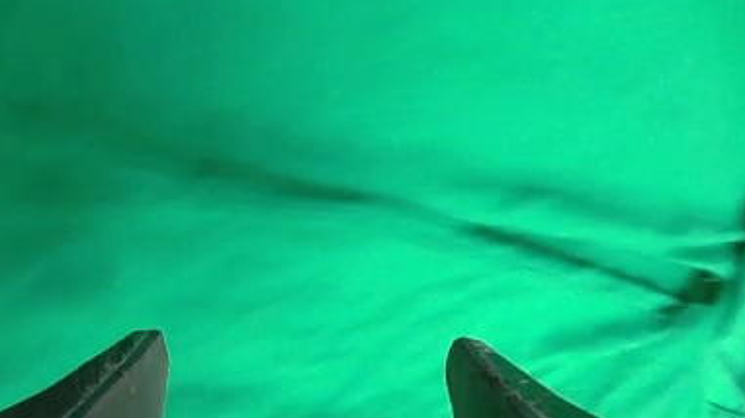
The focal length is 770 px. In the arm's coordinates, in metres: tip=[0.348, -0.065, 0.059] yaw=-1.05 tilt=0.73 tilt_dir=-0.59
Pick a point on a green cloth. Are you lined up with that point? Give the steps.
Green cloth: at (319, 79)
Where the gripper would land if it went straight down: (205, 269)
Offset right in the image: about 0.030 m
Offset up in the image: about 0.039 m
Image right, in the arm's axes = (cos(yaw), sin(yaw)) = (cos(-1.05), sin(-1.05)) = (0.498, -0.867)
Image up, in the arm's axes = (-sin(yaw), cos(yaw)) = (0.867, 0.498)
Move = offset right * image right + offset up * image up = 0.030 * (0.498, -0.867) + 0.039 * (0.867, 0.498) = (0.049, -0.007) m
New position = tip + move = (0.348, -0.065) + (0.049, -0.007) = (0.397, -0.072) m
Length of the move = sqrt(0.049^2 + (-0.007)^2) = 0.049 m
Lined up (within 0.02 m)? 0.049 >= 0.02, so no
